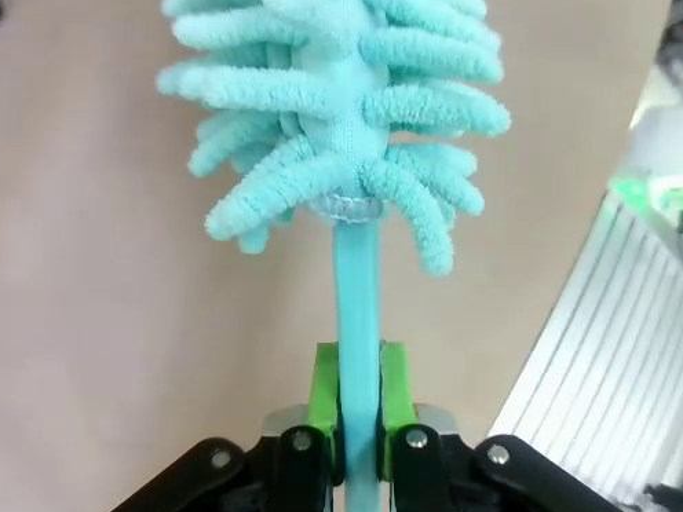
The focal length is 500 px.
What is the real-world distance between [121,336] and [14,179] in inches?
4.29

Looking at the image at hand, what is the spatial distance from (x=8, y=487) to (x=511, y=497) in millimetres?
277

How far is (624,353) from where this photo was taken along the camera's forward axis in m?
0.536

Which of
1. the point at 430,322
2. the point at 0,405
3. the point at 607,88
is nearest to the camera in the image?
the point at 0,405

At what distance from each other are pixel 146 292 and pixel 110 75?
128 mm

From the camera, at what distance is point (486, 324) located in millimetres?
319

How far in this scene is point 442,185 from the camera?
106mm

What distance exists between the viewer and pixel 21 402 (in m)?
0.231

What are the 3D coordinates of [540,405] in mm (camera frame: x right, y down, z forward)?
(212, 161, 490)

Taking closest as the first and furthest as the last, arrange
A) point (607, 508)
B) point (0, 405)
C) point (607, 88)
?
point (607, 508) → point (0, 405) → point (607, 88)

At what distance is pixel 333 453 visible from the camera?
0.365 ft

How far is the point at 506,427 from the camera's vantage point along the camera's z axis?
47.5 centimetres

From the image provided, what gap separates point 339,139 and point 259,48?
2.5cm

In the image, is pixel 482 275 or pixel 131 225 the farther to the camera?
pixel 482 275

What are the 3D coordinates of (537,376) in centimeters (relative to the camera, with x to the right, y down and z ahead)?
(20.7, 12.8, 49.1)

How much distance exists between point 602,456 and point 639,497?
11.5 cm

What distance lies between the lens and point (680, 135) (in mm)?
498

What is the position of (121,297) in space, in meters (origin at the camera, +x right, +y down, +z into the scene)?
(-0.119, 0.023, 0.254)

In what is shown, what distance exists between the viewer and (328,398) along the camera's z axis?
0.393 feet

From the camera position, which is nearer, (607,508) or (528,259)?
(607,508)

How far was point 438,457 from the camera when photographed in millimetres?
97

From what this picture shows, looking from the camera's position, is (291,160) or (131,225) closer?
(291,160)

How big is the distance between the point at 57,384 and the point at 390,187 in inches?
9.23
